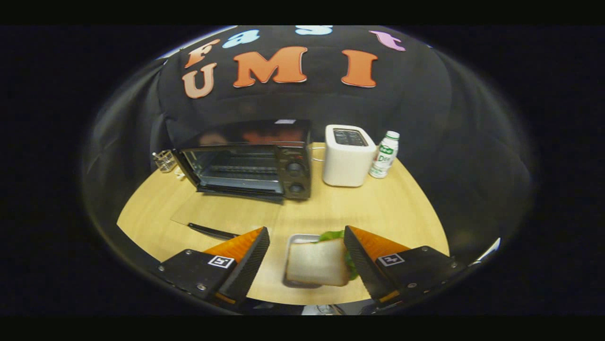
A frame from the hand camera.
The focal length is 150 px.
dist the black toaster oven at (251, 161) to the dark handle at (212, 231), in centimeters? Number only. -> 27.4
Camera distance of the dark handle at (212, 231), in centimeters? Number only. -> 29.5
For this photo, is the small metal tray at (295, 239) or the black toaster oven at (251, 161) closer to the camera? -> small metal tray
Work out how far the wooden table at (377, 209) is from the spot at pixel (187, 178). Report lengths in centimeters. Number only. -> 54.2
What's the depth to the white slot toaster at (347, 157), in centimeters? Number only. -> 34.8
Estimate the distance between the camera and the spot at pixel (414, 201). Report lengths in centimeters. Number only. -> 36.2
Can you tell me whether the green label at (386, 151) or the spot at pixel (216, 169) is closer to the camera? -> green label at (386, 151)
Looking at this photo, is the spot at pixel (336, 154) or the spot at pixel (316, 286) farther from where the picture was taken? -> spot at pixel (336, 154)
